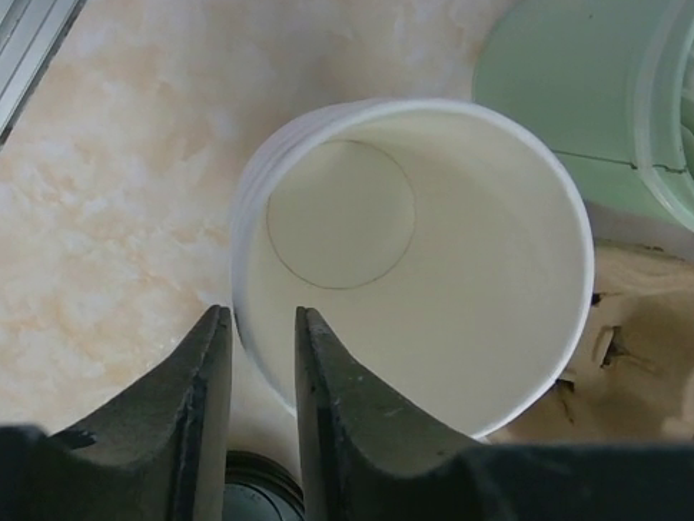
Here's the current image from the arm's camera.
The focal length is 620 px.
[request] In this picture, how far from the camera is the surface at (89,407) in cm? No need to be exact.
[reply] Around 34 cm.
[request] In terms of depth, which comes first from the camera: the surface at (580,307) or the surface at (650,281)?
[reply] The surface at (580,307).
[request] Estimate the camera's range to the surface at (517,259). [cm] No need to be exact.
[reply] Around 19 cm.
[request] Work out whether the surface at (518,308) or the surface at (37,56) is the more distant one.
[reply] The surface at (37,56).
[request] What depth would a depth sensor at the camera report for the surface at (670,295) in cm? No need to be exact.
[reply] Around 30 cm.
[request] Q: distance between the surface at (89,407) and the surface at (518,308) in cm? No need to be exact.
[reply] Around 25 cm.
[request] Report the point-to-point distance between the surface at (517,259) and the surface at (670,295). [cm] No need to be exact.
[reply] Around 14 cm.
